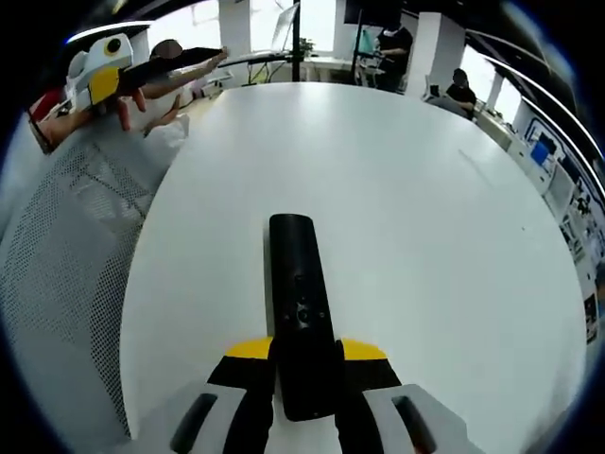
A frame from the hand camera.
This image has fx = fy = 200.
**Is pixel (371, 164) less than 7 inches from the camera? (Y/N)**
N

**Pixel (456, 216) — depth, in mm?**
197

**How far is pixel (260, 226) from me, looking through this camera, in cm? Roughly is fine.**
18

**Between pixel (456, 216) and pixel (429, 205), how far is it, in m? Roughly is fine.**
0.04

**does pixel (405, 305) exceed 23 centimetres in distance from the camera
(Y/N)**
N

